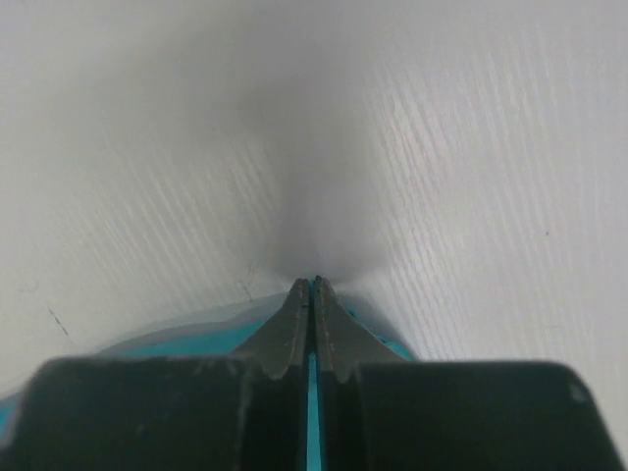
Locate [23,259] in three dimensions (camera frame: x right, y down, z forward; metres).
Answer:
(-0.119, 0.009, 0.153)

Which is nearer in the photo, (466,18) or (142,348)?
(466,18)

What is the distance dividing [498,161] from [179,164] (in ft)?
0.37

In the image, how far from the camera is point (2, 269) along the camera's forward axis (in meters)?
0.15

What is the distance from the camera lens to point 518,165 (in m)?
0.13

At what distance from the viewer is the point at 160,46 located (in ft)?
0.41

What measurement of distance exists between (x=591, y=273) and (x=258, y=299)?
0.429ft

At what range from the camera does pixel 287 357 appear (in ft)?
0.25

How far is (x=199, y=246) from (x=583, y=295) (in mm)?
152

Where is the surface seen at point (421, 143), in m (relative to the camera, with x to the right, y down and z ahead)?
(0.036, -0.033, 0.131)

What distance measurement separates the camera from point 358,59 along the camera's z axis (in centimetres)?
12.3

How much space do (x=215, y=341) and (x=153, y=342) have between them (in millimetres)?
29

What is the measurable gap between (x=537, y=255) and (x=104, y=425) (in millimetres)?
153

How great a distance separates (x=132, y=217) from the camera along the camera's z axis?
0.14 meters

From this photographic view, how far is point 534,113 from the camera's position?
12.6cm

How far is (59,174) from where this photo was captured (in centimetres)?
14.0

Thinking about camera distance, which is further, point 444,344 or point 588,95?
point 444,344

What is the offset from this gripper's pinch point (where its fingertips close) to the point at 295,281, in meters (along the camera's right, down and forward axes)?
(-0.006, -0.002, -0.006)

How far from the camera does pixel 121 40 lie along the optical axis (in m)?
0.12

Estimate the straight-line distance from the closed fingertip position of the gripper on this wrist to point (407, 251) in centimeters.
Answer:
3.9

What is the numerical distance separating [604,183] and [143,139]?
16.4 centimetres

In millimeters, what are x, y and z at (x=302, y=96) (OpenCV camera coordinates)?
(-4, -47, 127)

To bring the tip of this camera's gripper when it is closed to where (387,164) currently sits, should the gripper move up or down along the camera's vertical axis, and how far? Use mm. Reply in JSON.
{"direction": "up", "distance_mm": 44}

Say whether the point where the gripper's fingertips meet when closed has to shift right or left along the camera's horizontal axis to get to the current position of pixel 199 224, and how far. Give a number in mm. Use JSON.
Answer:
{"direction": "left", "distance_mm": 42}
